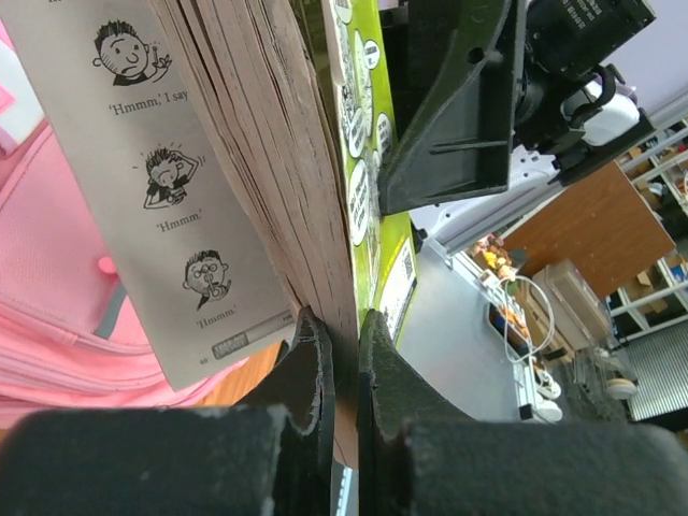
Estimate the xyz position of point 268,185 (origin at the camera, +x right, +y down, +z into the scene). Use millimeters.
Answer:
(-19, -19, 119)

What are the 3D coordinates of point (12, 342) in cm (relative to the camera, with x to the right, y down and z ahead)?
(-20.3, 5.2, 28.5)

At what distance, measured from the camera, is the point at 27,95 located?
35.4 centimetres

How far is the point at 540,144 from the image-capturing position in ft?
1.161

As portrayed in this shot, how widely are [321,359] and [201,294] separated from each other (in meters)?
0.083

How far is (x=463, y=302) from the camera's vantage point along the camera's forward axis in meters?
0.913

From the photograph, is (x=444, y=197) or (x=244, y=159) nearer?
(x=244, y=159)

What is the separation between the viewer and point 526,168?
0.584 metres

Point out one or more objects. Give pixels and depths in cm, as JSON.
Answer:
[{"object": "large pink fabric student bag", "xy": [18, 269], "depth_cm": 29.7}, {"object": "lime-green paperback book", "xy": [244, 161], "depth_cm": 12.0}]

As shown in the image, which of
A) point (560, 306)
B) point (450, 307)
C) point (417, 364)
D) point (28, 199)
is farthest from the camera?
point (560, 306)

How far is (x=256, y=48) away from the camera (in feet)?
0.347

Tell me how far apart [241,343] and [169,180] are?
65 millimetres

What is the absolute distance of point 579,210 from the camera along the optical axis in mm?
2346

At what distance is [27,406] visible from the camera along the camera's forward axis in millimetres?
300

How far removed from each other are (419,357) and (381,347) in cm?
63.1

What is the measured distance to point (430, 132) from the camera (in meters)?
0.196

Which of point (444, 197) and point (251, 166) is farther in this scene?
point (444, 197)

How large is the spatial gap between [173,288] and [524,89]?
237 millimetres
